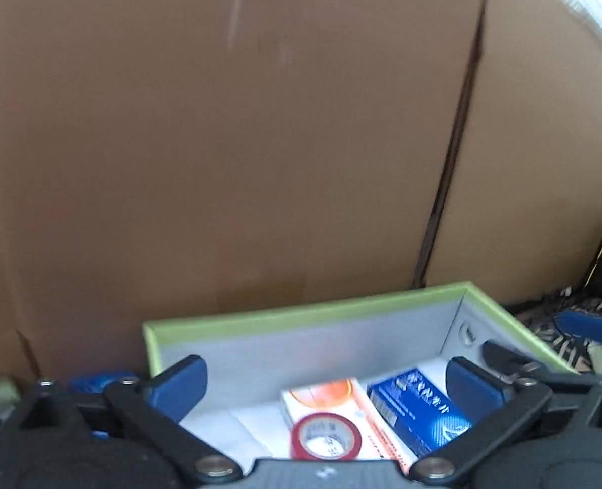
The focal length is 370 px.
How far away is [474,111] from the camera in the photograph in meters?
0.283

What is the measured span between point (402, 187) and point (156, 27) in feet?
0.690

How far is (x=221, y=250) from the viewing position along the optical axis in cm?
23.6

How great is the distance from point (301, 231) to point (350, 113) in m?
0.087

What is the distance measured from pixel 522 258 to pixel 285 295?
33.5 centimetres

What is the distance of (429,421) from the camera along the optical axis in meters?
0.252

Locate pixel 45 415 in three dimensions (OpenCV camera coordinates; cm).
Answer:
(-6.9, 4.3, 7.4)

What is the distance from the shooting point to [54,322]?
0.197 m

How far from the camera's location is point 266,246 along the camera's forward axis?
0.251m

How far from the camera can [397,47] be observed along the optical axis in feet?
0.751

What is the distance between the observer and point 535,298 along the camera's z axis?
0.503 metres

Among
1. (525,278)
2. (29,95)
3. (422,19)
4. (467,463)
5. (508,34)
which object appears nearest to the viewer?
(467,463)

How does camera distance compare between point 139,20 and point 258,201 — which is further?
point 258,201

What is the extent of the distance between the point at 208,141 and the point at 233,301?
0.112 meters

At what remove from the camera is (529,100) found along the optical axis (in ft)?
1.017

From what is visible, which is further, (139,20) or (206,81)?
(206,81)

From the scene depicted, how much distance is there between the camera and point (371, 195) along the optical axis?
0.275 m

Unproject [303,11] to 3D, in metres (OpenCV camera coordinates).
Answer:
(-0.001, -0.138, 0.191)

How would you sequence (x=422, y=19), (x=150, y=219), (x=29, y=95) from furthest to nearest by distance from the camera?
(x=422, y=19)
(x=150, y=219)
(x=29, y=95)

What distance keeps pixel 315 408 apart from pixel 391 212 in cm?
16.4

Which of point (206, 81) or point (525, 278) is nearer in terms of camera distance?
point (206, 81)

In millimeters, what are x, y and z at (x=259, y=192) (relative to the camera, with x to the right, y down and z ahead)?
(-26, -33, 232)

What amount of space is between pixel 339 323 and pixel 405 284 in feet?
0.312
